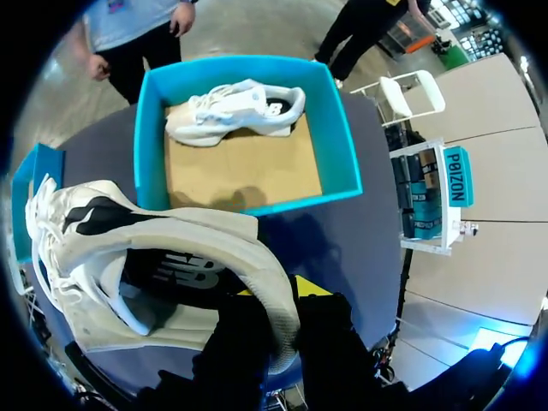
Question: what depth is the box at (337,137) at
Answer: Around 0.336m.

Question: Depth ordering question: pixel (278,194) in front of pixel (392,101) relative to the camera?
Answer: Yes.

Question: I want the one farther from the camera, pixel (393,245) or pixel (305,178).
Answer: Pixel (393,245).

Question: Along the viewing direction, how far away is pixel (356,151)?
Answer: Around 0.488m.

